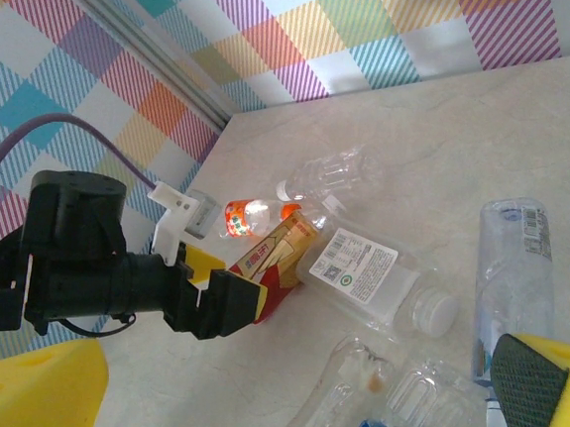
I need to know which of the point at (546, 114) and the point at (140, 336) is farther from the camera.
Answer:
point at (140, 336)
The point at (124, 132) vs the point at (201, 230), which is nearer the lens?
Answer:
point at (201, 230)
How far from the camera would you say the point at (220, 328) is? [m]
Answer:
0.365
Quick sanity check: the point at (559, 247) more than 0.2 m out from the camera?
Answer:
Yes
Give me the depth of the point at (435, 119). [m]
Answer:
0.498
